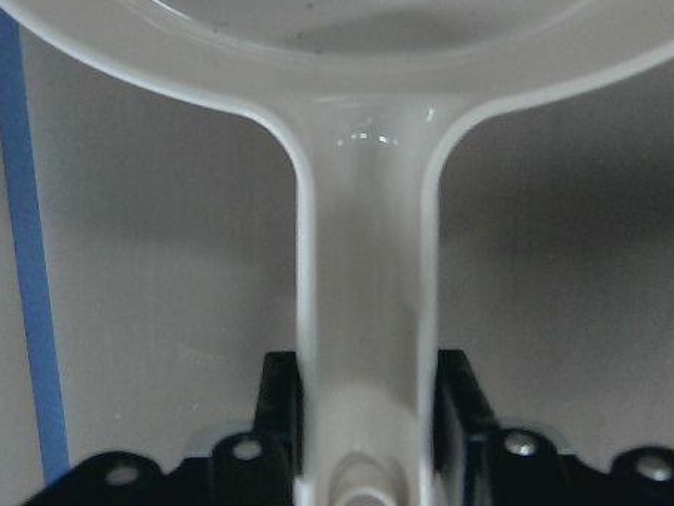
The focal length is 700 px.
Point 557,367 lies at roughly 231 millimeters from the camera.
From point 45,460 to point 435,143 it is 181 millimeters.
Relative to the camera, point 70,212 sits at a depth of 218 millimeters.
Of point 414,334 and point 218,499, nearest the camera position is point 218,499.
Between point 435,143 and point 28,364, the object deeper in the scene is point 28,364.
